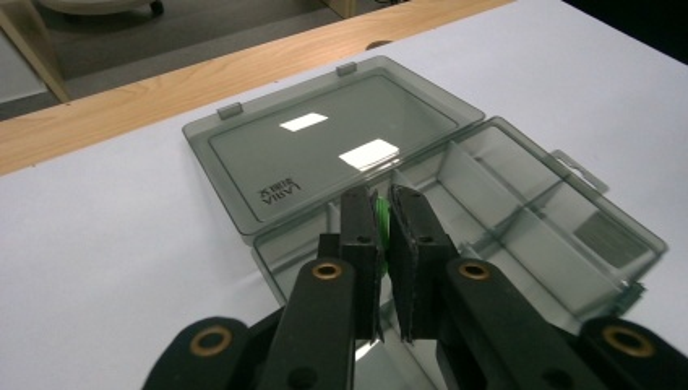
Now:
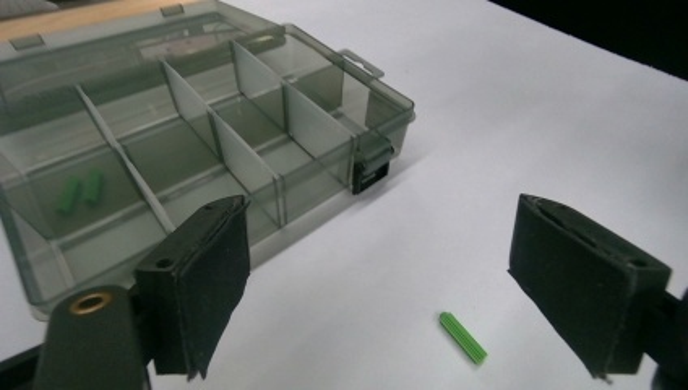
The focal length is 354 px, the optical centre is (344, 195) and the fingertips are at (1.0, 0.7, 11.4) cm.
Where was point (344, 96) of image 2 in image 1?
[554, 201]
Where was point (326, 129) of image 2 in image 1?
[577, 269]
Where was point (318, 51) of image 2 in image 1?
[530, 151]
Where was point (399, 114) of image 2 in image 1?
[644, 251]
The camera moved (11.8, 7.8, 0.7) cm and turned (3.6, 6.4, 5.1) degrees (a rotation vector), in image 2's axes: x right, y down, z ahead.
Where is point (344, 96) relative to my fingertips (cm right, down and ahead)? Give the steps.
Match in image 1: (554, 201)
Lens distortion: small
With the camera's turn undone = (554, 201) rotated by (-3.6, -6.4, -5.1) degrees = (505, 206)
Parallax in x = 505 - 344 = 161 px
Pixels from centre = 505 - 344 = 161 px
Depth = (focal length * move right - pixels from centre * move ahead) / parallax = (354 * 11.8 - 161 * 0.7) / 161 = (4177.2 - 112.7) / 161 = 4064.5 / 161 = 25.2 cm
Right of the camera = (x - centre x) * depth / focal length = (344 - 344) * 25.2 / 354 = 0.0 cm
Down from the camera = (y - centre y) * depth / focal length = (96 - 195) * 25.2 / 354 = -7.0 cm
From the fingertips = (right, down, depth) - fingertips = (0.0, -7.0, 25.2) - (1.0, 0.7, 11.4) = (-1.0, -7.7, 13.8) cm
Between the fingers? no
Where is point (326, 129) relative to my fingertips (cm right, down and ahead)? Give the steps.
Match in image 1: (577, 269)
Lens distortion: small
With the camera's turn undone = (577, 269) rotated by (-3.6, -6.4, -5.1) degrees = (533, 269)
Parallax in x = 533 - 326 = 207 px
Pixels from centre = 533 - 344 = 189 px
Depth = (focal length * move right - pixels from centre * move ahead) / parallax = (354 * 11.8 - 189 * 0.7) / 207 = (4177.2 - 132.3) / 207 = 4044.9 / 207 = 19.5 cm
Right of the camera = (x - centre x) * depth / focal length = (326 - 344) * 19.5 / 354 = -1.0 cm
Down from the camera = (y - centre y) * depth / focal length = (129 - 195) * 19.5 / 354 = -3.6 cm
From the fingertips = (right, down, depth) - fingertips = (-1.0, -3.6, 19.5) - (1.0, 0.7, 11.4) = (-2.0, -4.3, 8.1) cm
Between the fingers? no
